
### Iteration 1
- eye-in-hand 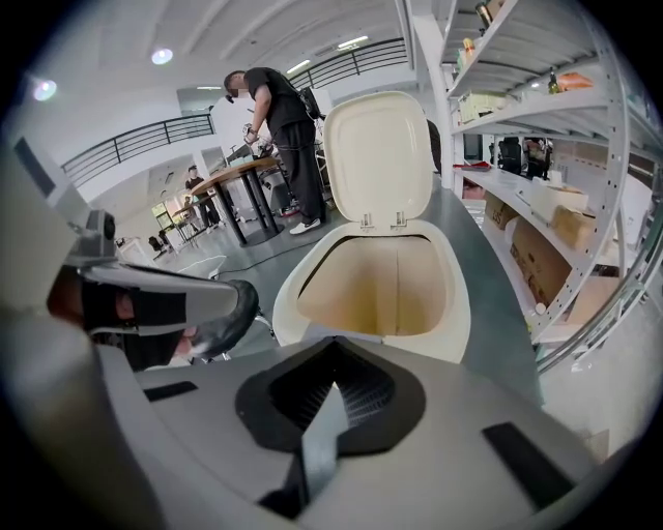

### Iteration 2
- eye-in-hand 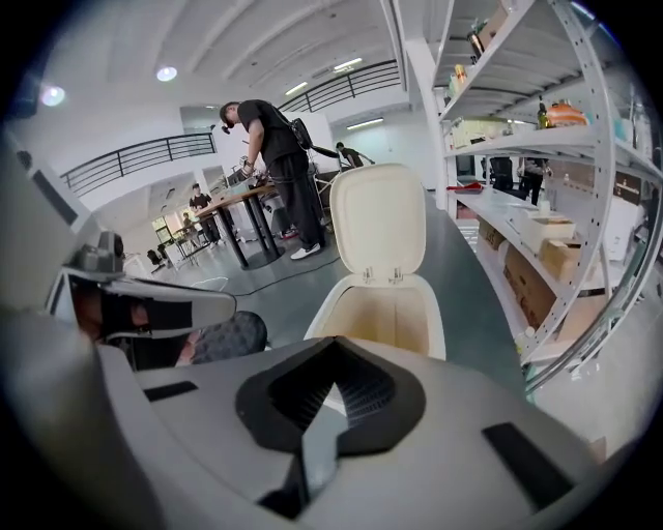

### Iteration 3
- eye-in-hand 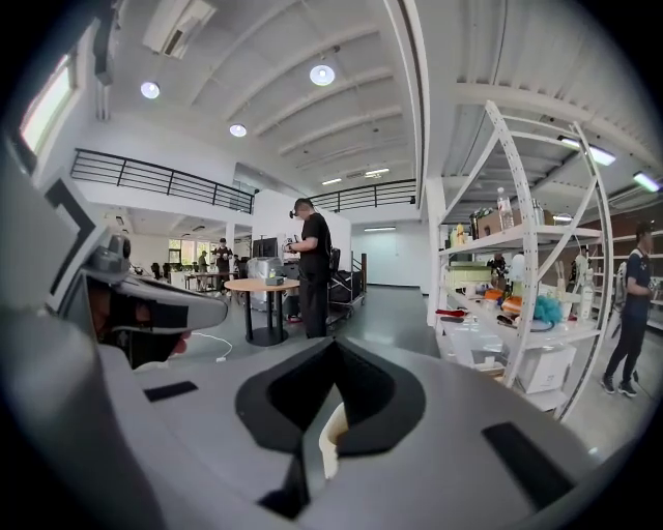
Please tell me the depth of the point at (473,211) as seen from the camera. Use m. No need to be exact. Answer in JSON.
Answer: {"value_m": 1.28}
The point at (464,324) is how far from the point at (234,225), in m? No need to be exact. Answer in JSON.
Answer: {"value_m": 6.37}
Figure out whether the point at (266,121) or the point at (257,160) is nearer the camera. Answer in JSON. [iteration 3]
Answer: {"value": "point at (266,121)"}
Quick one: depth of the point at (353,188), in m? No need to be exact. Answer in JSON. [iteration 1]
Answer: {"value_m": 0.29}
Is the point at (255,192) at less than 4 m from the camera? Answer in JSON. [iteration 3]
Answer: {"value": false}
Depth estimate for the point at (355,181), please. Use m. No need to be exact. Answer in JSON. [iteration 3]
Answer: {"value_m": 7.27}
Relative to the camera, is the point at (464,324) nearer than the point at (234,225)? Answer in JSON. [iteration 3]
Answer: {"value": true}
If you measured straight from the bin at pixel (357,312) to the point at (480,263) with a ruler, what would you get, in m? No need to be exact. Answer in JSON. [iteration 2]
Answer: {"value_m": 0.98}
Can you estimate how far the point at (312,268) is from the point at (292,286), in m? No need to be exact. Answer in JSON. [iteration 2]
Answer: {"value_m": 0.24}
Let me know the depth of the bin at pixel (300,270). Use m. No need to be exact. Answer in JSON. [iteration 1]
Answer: {"value_m": 0.22}
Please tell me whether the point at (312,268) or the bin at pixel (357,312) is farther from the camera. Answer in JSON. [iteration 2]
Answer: {"value": "point at (312,268)"}
